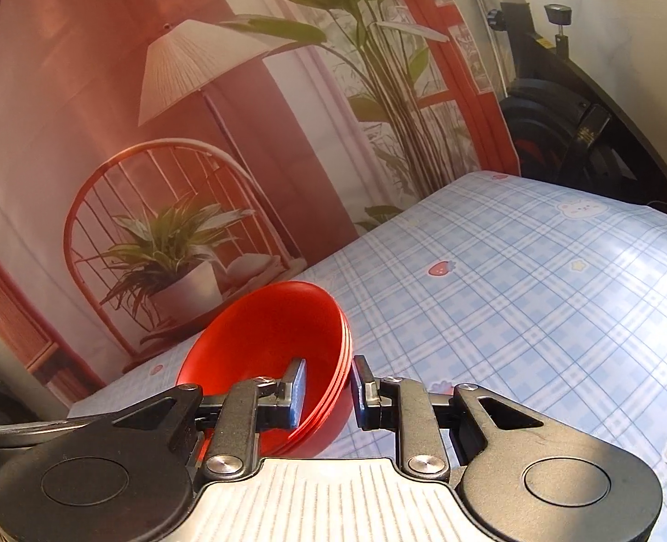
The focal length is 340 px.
Input: Find the depth of the spot at <202, 311>.
Output: 61.7 cm
Input: Out of the spot at <368, 320> and the spot at <385, 219>, which one is the farther away?
Output: the spot at <385, 219>
Input: Estimate, in the real 3D scene, the distance from the spot at <368, 320> to the spot at <473, 217>.
Output: 18.9 cm
